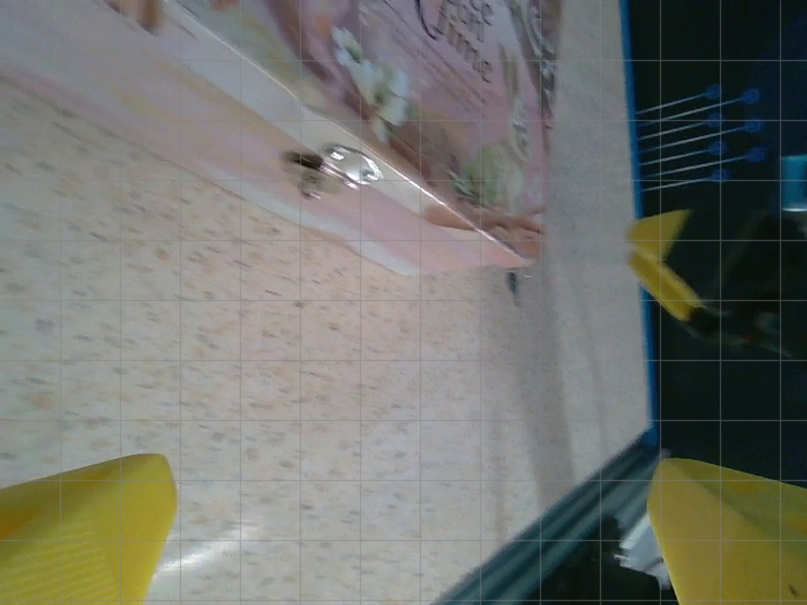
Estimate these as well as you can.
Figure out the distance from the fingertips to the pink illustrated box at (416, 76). 5.8 inches
